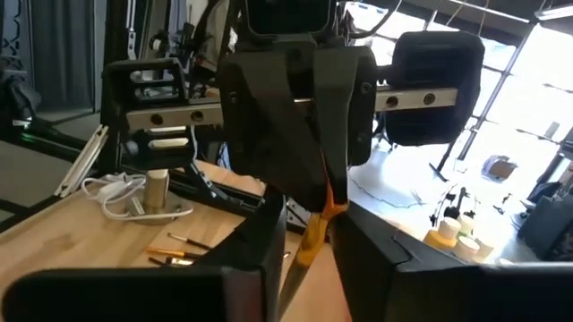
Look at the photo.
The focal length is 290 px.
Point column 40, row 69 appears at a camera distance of 2492 mm.
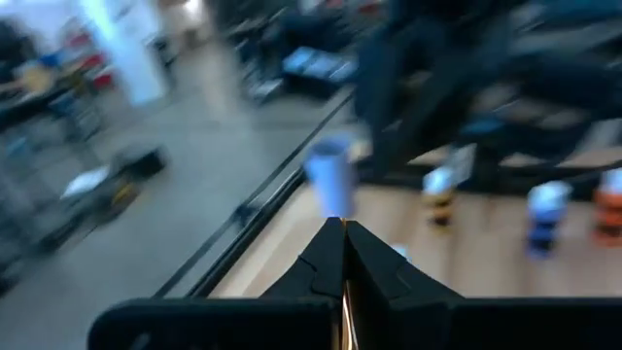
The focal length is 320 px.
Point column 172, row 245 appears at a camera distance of 2037 mm.
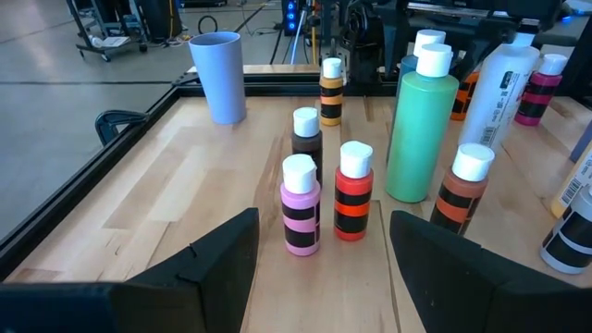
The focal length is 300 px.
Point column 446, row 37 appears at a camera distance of 295 mm.
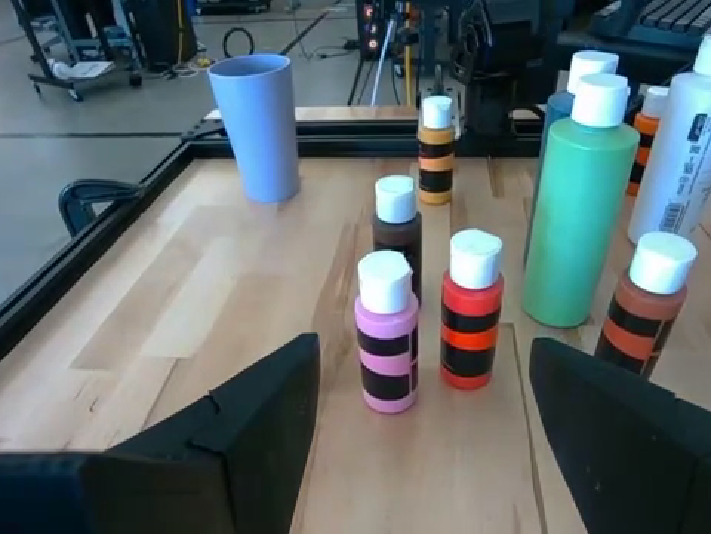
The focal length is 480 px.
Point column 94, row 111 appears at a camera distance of 3332 mm.
